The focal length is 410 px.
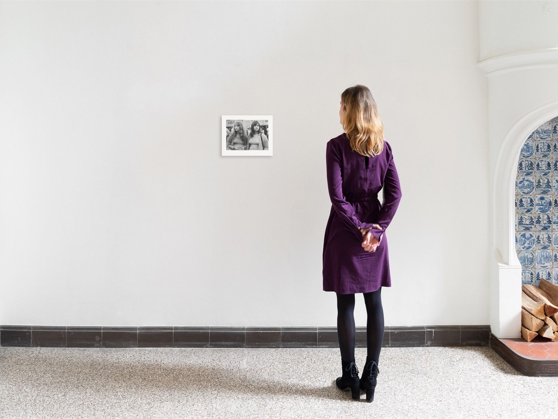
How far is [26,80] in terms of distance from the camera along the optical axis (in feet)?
10.2

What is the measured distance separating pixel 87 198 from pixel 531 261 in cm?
370

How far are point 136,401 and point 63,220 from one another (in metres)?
1.53

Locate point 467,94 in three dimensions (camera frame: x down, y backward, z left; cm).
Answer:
(-86, -308, -141)

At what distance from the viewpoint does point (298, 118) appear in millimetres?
3092

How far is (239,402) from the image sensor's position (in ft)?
7.63

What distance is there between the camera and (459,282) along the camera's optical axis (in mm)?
3144

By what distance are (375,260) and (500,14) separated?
6.49 ft

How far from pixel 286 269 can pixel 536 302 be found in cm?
194

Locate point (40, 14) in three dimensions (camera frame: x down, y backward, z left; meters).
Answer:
(-1.45, -3.10, 1.78)

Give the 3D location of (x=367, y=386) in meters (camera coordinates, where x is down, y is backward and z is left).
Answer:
(1.00, -2.33, -0.50)

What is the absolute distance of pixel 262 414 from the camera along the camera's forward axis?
2.21 meters

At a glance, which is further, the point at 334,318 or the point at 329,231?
the point at 334,318

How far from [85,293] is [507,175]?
3269mm

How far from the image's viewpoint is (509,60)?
2810 millimetres

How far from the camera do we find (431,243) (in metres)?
3.13

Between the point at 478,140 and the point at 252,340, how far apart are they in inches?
89.6

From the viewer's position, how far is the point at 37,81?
3.12 metres

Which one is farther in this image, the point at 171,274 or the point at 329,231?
the point at 171,274

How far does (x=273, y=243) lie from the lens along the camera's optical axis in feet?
10.3

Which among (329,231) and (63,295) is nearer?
(329,231)
